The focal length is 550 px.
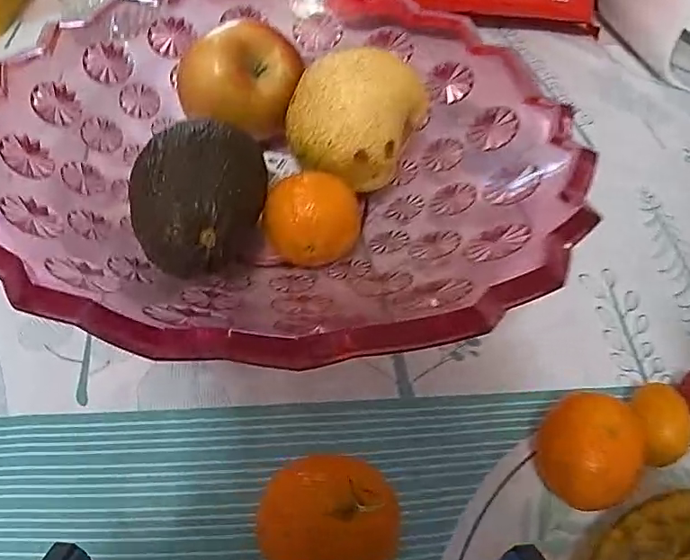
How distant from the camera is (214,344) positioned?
5.48 inches

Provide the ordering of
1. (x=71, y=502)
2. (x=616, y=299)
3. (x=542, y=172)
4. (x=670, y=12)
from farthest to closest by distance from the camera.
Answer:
(x=670, y=12) > (x=616, y=299) > (x=542, y=172) > (x=71, y=502)

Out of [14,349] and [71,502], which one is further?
[14,349]

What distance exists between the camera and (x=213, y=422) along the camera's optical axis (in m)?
0.20

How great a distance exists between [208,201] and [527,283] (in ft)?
0.37

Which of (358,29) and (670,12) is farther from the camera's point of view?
(670,12)

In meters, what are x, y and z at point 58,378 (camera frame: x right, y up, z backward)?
(-0.114, -0.036, -0.197)

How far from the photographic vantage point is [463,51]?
29.0 cm

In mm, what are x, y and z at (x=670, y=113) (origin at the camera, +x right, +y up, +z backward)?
(305, 173, -443)

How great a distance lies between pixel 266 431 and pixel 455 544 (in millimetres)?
82

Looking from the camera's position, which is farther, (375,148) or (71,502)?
(375,148)

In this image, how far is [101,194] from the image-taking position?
238 millimetres

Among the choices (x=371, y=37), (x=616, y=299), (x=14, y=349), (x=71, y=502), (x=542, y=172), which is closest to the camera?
(x=71, y=502)

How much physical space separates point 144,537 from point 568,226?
188 millimetres

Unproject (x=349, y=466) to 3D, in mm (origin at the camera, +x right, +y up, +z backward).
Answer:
(2, -56, -160)

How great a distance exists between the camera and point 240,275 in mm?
228

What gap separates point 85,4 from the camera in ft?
1.21

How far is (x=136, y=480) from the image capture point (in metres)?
0.18

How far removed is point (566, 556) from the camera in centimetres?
18.4

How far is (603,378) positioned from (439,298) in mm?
112

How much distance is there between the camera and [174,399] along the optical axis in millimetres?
200

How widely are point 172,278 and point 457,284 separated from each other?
0.11 metres

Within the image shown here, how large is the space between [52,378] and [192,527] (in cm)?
8.5
